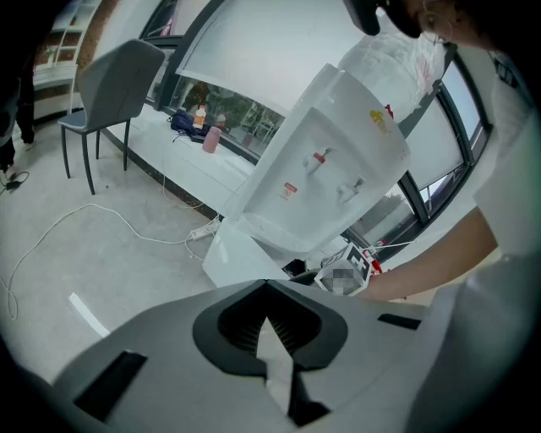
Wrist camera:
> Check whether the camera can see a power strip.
Yes
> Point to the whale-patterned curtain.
No whale-patterned curtain in view, so I can't say.
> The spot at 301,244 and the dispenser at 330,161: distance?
About 25 cm apart.
